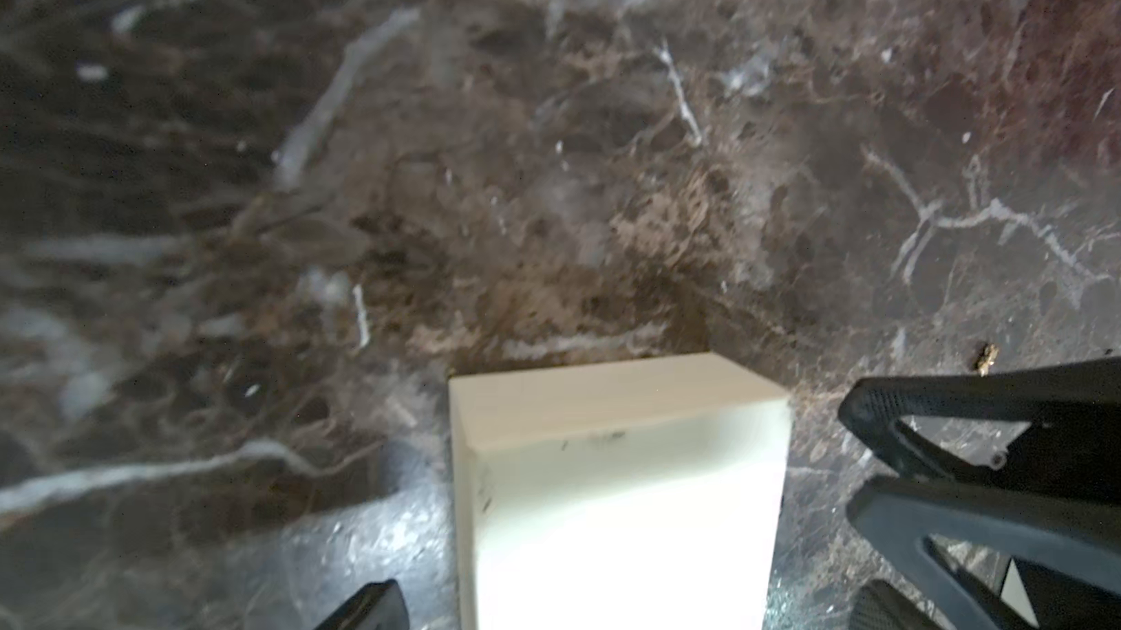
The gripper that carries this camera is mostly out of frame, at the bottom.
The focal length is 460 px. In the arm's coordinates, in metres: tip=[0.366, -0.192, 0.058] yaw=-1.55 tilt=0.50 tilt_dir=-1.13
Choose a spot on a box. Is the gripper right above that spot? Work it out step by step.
Box: pixel (614, 540)
Spot straight below the gripper: (605, 577)
Offset right in the image ≈ 0.002 m
Offset up in the image ≈ 0.009 m
Image right, in the arm's axes = (cos(yaw), sin(yaw)) = (cos(-1.55), sin(-1.55)) = (0.021, -1.000)
Image up, in the arm's axes = (-sin(yaw), cos(yaw)) = (1.000, 0.021)
Move = offset right × image right + offset up × image up = 0.002 × (0.021, -1.000) + 0.009 × (1.000, 0.021) = (0.009, -0.002) m
Target = tip + move = (0.366, -0.192) + (0.009, -0.002) = (0.375, -0.194) m
Distance to move = √(0.009² + (-0.002)²) = 0.009 m
Lined up (within 0.02 m)? 0.009 < 0.02, so yes
